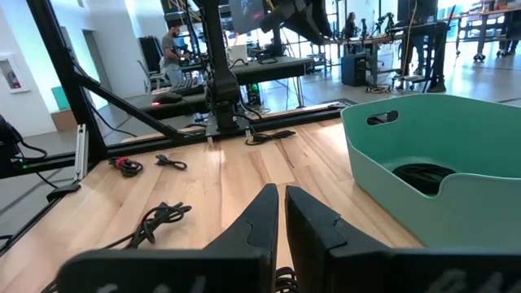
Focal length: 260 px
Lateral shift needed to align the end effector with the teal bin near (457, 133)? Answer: right: 11.7 inches
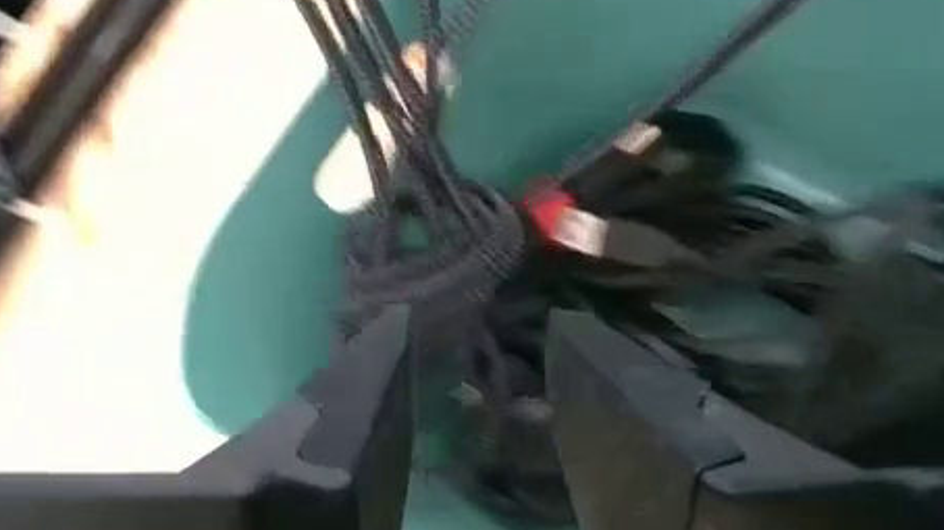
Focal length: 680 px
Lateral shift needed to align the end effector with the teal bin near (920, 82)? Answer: right: 4.5 inches
